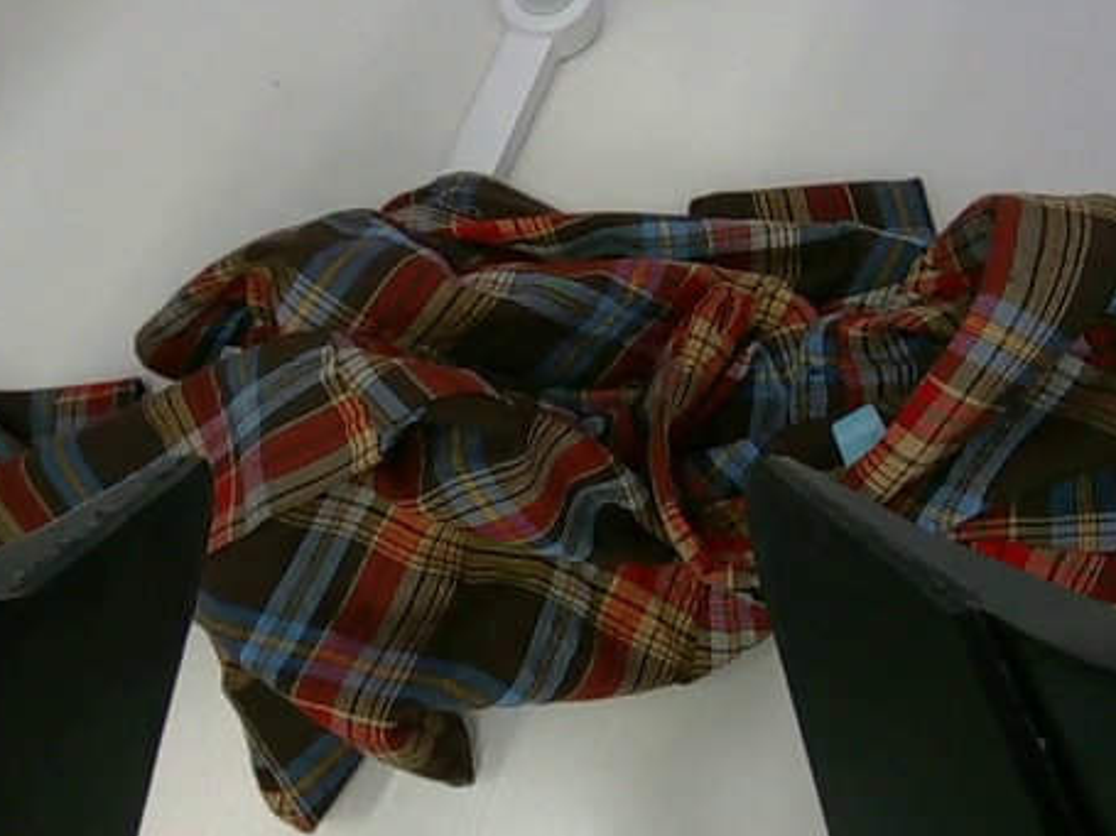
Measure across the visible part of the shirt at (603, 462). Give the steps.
Physical size ≈ 24.6 cm
Endpoints: (529, 197), (666, 686)
Apparent size = √((666 - 529)² + (686 - 197)²) = 508 px
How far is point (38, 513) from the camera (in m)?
0.464
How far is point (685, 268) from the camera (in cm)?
44.0
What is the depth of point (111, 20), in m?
0.630
